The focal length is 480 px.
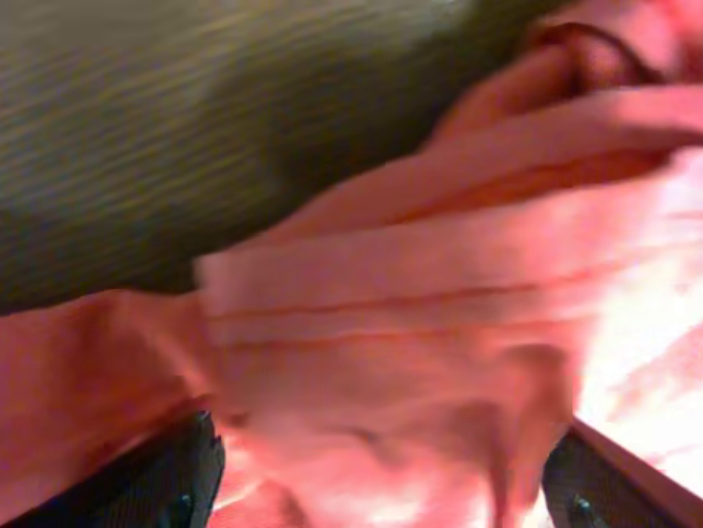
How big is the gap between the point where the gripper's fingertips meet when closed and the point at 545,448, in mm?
36

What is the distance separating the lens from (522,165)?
9.1 centimetres

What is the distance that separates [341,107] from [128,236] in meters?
0.058

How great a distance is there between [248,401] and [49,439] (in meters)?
0.041

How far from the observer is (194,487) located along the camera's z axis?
8.6 cm

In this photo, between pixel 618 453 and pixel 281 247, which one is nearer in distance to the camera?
pixel 618 453

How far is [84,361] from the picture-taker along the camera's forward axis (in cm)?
10.6

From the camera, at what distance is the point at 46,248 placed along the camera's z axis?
0.111 meters

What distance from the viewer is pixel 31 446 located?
101 millimetres

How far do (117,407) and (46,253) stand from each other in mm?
39

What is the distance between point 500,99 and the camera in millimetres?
98

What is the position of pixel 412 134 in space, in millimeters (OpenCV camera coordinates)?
(15, -31, 114)

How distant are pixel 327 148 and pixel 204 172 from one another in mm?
29

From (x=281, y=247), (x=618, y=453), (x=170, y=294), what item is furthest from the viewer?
(x=170, y=294)

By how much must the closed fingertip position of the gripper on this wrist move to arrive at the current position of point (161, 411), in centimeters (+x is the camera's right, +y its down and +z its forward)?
(-4.6, -0.3, 1.0)

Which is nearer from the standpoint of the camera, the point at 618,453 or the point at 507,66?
the point at 618,453

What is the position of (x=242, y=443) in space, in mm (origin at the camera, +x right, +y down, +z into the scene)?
(-24, 39, 106)

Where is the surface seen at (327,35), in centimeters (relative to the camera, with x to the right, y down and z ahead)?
(-0.5, -5.0, 10.5)

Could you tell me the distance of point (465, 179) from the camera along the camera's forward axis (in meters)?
0.091

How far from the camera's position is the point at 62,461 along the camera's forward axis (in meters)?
0.101

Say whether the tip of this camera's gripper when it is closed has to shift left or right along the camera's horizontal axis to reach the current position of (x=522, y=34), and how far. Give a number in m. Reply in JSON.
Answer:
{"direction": "right", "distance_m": 0.035}

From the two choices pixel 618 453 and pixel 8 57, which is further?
pixel 8 57

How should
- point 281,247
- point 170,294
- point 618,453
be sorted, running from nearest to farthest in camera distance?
1. point 618,453
2. point 281,247
3. point 170,294

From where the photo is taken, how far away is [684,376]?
0.140 m

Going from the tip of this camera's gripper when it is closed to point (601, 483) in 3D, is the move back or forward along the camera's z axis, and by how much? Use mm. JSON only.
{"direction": "back", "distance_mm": 25}

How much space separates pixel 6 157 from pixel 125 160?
0.023m
